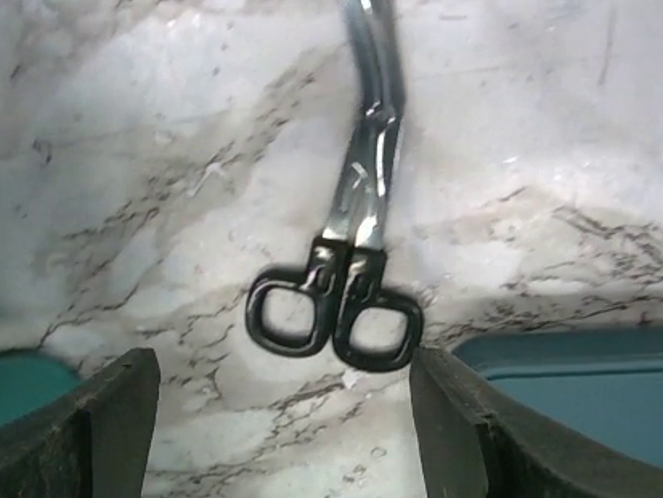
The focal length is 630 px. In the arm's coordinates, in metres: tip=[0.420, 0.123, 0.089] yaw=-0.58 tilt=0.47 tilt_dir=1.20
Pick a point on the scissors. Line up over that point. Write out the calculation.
Scissors: pixel (339, 278)
Spot straight below the gripper: (310, 250)
Offset right in the image ≈ 0.010 m
Offset up in the image ≈ -0.010 m
Image right, in the arm's axes = (cos(yaw), sin(yaw)) = (cos(-0.58), sin(-0.58)) = (0.836, -0.548)
Image up, in the arm's axes = (-sin(yaw), cos(yaw)) = (0.548, 0.836)
Move = offset right · image right + offset up · image up = 0.010 · (0.836, -0.548) + (-0.010) · (0.548, 0.836) = (0.003, -0.014) m
New position = tip + move = (0.420, 0.123) + (0.003, -0.014) = (0.423, 0.109) m
Distance to move = √(0.003² + (-0.014)²) = 0.014 m
Lined up already (within 0.02 m)? 0.014 < 0.02, so yes
